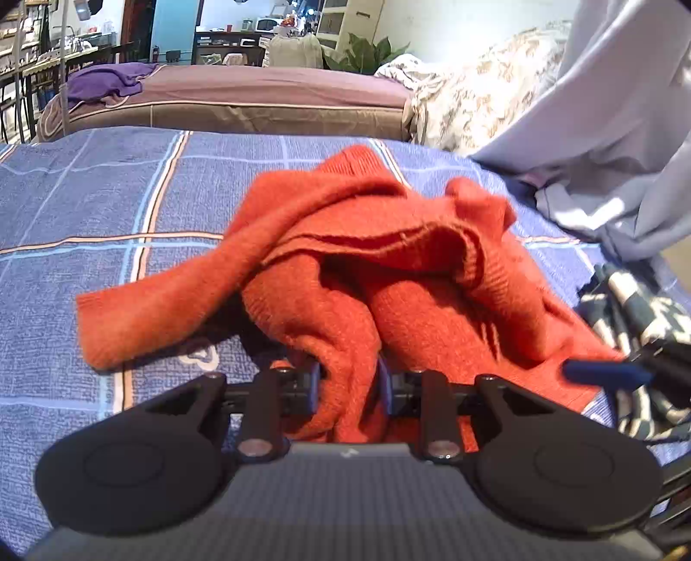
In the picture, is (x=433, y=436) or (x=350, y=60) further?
(x=350, y=60)

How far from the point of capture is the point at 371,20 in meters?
1.95

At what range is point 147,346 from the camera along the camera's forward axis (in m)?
0.17

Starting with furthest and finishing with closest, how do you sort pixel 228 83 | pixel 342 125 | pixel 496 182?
pixel 342 125, pixel 228 83, pixel 496 182

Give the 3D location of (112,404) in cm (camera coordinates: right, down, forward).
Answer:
(-14.2, 7.6, 14.4)

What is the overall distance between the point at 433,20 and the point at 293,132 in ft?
5.04

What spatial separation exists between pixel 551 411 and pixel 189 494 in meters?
0.09

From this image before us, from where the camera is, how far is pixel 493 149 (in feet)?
1.71

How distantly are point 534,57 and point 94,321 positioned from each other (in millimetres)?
1134

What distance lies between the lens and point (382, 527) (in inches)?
1.62

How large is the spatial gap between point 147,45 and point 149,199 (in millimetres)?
5231

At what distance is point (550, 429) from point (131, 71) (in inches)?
47.55

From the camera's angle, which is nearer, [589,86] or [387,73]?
[589,86]

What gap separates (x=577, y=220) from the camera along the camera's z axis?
474 millimetres

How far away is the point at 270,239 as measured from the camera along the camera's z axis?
0.16 metres

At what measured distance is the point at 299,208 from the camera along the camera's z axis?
16.8 cm

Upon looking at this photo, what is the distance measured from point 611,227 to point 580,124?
22.3 cm

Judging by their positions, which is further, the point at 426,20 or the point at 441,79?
the point at 426,20

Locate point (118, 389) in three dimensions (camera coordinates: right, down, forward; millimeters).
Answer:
(-143, 69, 153)

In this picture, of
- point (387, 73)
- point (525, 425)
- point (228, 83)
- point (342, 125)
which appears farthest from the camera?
point (387, 73)

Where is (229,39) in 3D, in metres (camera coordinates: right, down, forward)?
(-1.727, -3.440, 3.447)

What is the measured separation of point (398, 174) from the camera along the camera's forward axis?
1.463ft

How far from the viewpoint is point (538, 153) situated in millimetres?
478
